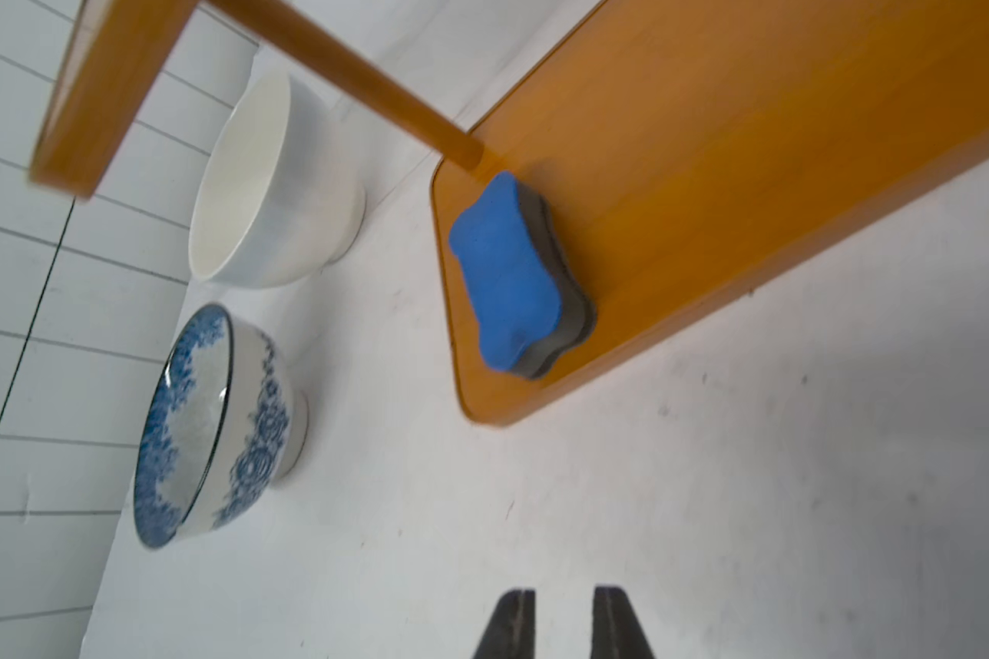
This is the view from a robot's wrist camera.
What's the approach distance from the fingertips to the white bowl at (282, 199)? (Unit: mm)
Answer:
195 millimeters
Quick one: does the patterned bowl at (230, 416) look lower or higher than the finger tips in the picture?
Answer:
Higher
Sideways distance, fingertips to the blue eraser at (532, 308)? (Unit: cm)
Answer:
1.1 centimeters left
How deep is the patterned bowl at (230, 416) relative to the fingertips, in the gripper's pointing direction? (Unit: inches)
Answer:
5.3 inches
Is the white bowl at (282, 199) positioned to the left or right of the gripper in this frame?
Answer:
Left
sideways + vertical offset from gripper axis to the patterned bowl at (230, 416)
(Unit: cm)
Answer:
15.7 centimeters left, then 5.6 centimeters down
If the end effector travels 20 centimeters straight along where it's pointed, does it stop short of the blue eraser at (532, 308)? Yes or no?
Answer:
No
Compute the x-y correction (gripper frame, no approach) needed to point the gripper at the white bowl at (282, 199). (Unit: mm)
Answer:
143 millimeters left, then 24 millimeters up
